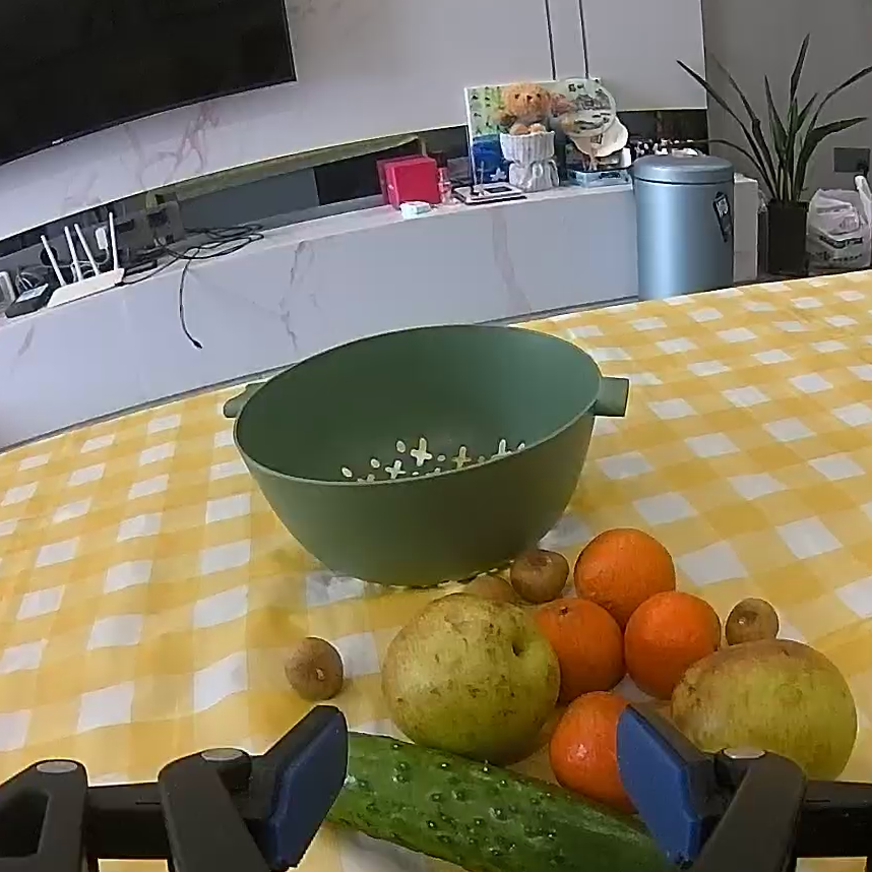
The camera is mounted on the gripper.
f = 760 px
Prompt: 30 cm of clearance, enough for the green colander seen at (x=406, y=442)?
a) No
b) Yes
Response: b

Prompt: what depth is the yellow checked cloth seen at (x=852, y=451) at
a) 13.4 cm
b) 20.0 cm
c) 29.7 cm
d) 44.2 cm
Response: d

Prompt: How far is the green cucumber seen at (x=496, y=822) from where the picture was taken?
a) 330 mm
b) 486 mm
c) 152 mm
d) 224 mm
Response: d

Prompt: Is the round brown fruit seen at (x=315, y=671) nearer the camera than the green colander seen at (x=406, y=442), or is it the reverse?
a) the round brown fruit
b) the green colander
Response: a

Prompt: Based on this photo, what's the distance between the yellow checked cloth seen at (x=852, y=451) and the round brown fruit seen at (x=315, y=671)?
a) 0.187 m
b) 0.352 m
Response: b

